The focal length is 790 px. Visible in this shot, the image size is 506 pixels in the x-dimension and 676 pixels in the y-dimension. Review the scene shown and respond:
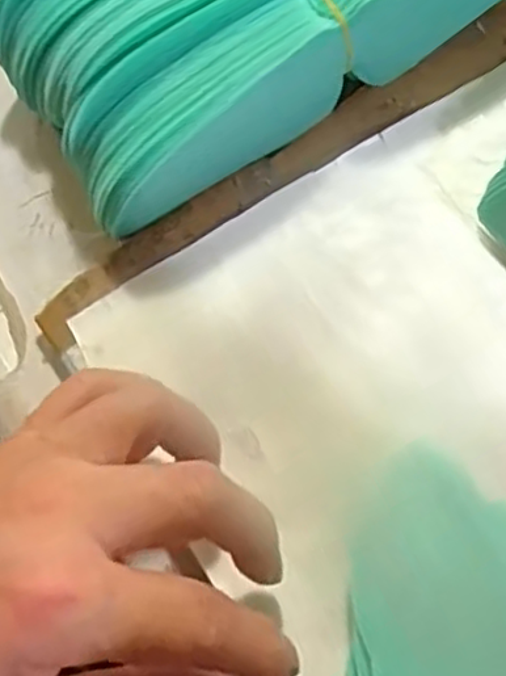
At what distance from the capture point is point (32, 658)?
8.51 inches

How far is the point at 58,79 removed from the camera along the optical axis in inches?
12.68

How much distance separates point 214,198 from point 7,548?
0.568 feet

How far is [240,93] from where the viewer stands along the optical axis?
293 mm

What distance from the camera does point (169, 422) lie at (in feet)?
0.836

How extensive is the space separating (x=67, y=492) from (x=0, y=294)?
15.1cm

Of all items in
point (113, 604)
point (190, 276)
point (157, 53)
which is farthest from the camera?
point (190, 276)

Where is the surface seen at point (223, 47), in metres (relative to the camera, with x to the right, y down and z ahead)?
(-0.012, -0.116, 0.304)

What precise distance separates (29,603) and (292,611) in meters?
0.106

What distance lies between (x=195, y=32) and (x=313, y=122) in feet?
0.239

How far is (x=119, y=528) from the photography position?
232mm

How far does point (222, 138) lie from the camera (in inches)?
12.41

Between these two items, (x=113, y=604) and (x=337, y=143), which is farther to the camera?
(x=337, y=143)

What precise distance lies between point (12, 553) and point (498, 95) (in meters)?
0.271

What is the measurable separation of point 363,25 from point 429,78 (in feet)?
0.189

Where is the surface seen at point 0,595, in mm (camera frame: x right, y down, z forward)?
(-62, 62, 215)

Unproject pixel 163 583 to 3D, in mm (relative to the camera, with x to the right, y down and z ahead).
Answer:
(-24, 64, 230)

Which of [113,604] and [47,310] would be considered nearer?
[113,604]

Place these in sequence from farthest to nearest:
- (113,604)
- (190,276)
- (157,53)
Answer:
(190,276) → (157,53) → (113,604)

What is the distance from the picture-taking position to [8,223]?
365mm

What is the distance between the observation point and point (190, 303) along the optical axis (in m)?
0.332

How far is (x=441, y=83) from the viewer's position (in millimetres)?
350
